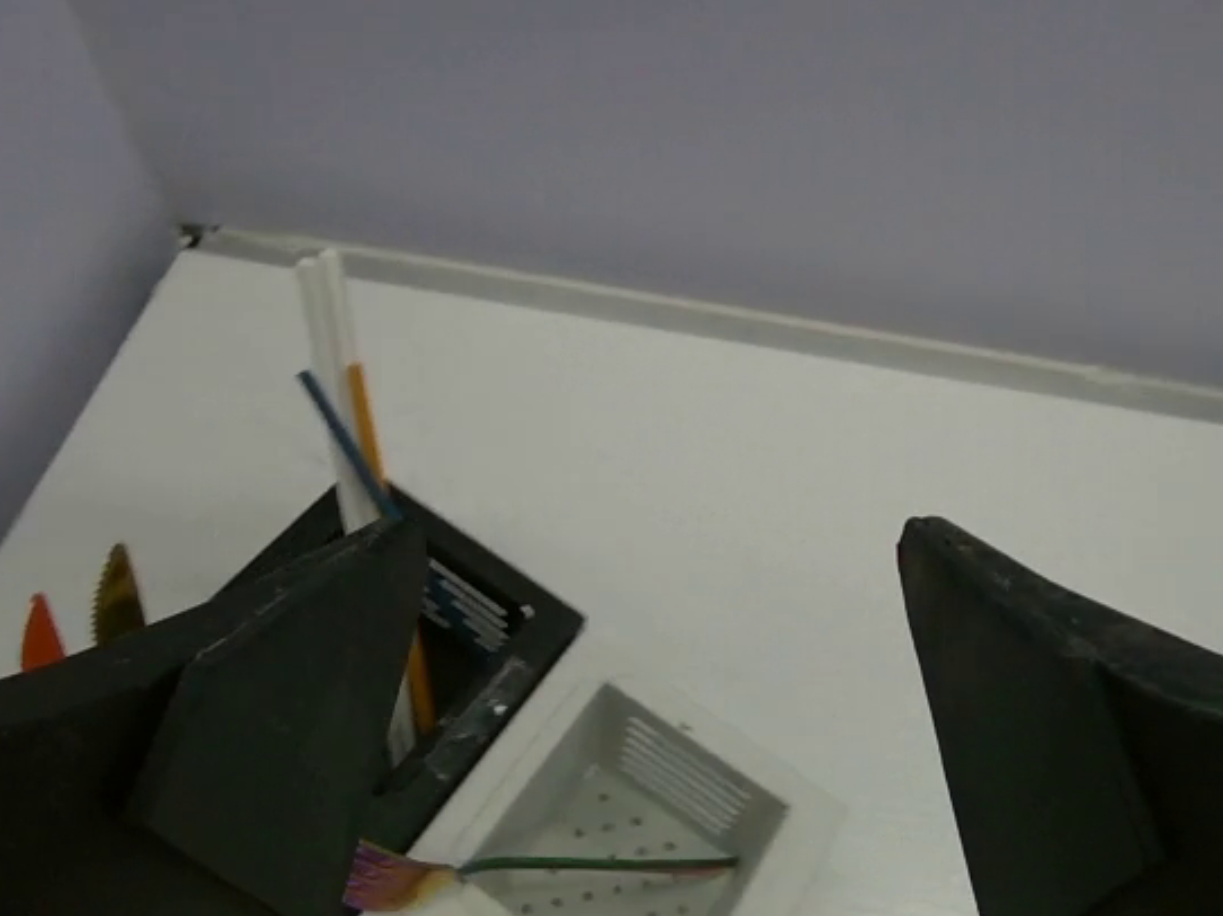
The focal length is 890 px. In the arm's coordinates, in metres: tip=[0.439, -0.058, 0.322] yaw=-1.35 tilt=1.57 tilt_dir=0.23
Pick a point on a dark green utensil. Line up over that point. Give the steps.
Dark green utensil: pixel (599, 865)
Spot straight below the gripper: (563, 896)
Offset right in the image ≈ 0.012 m
Offset up in the image ≈ 0.008 m
Image right, in the arm's axes = (cos(yaw), sin(yaw)) = (cos(-1.35), sin(-1.35)) = (0.219, -0.976)
Image up, in the arm's axes = (-sin(yaw), cos(yaw)) = (0.976, 0.219)
Move = offset right × image right + offset up × image up = 0.012 × (0.219, -0.976) + 0.008 × (0.976, 0.219) = (0.010, -0.010) m
New position = tip + move = (0.439, -0.058) + (0.010, -0.010) = (0.449, -0.068) m
Distance to move = √(0.010² + (-0.010)²) = 0.014 m
Lined up already (within 0.02 m)? 0.014 < 0.02, so yes
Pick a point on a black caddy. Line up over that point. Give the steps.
Black caddy: pixel (508, 630)
Spot straight below the gripper: (563, 896)
Offset right in the image ≈ -0.032 m
Offset up in the image ≈ 0.070 m
Image right, in the arm's axes = (cos(yaw), sin(yaw)) = (cos(-1.35), sin(-1.35)) = (0.219, -0.976)
Image up, in the arm's axes = (-sin(yaw), cos(yaw)) = (0.976, 0.219)
Move = offset right × image right + offset up × image up = -0.032 × (0.219, -0.976) + 0.070 × (0.976, 0.219) = (0.061, 0.047) m
New position = tip + move = (0.439, -0.058) + (0.061, 0.047) = (0.500, -0.011) m
Distance to move = √(0.061² + 0.047²) = 0.077 m
Lined up already (within 0.02 m)? 0.077 ≥ 0.02, so no
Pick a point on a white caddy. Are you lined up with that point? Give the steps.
White caddy: pixel (666, 756)
Spot straight below the gripper: (563, 896)
Offset right in the image ≈ 0.030 m
Offset up in the image ≈ 0.032 m
Image right, in the arm's axes = (cos(yaw), sin(yaw)) = (cos(-1.35), sin(-1.35)) = (0.219, -0.976)
Image up, in the arm's axes = (-sin(yaw), cos(yaw)) = (0.976, 0.219)
Move = offset right × image right + offset up × image up = 0.030 × (0.219, -0.976) + 0.032 × (0.976, 0.219) = (0.038, -0.022) m
New position = tip + move = (0.439, -0.058) + (0.038, -0.022) = (0.477, -0.080) m
Distance to move = √(0.038² + (-0.022)²) = 0.044 m
Lined up (within 0.02 m)? 0.044 ≥ 0.02, so no
